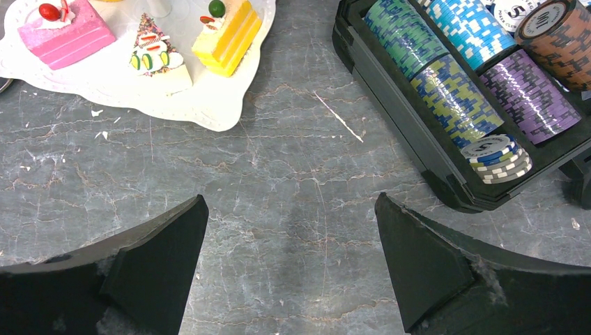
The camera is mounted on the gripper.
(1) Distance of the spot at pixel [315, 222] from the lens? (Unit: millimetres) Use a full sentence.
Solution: The camera sees the spot at pixel [315, 222] at a depth of 263 millimetres.
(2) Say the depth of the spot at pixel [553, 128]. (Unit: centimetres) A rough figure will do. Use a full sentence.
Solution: The camera sees the spot at pixel [553, 128] at a depth of 22 centimetres.
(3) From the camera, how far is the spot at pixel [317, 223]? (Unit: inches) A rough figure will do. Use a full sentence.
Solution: The spot at pixel [317, 223] is at a depth of 10 inches.
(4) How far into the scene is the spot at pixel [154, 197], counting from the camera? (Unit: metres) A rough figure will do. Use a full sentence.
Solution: The spot at pixel [154, 197] lies at roughly 0.27 metres from the camera.
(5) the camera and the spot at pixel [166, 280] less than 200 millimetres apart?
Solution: yes
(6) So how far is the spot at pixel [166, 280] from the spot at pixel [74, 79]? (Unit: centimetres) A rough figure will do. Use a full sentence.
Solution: distance from the spot at pixel [166, 280] to the spot at pixel [74, 79] is roughly 27 centimetres
